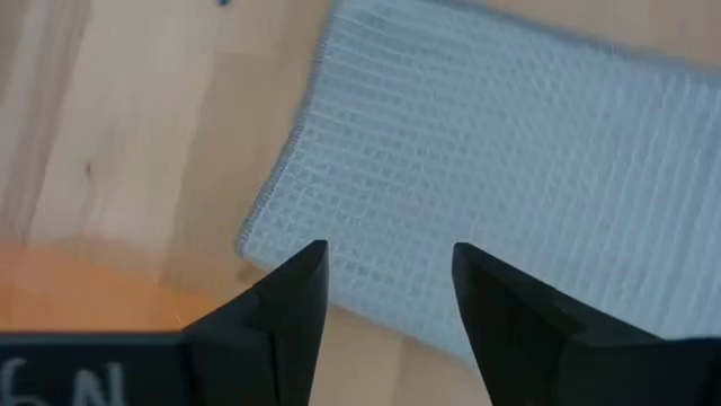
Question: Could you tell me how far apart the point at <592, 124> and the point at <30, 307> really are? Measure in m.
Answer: approx 0.326m

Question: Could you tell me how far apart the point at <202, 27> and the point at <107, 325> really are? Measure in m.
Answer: approx 0.181m

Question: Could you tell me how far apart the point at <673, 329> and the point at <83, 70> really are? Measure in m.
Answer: approx 0.350m

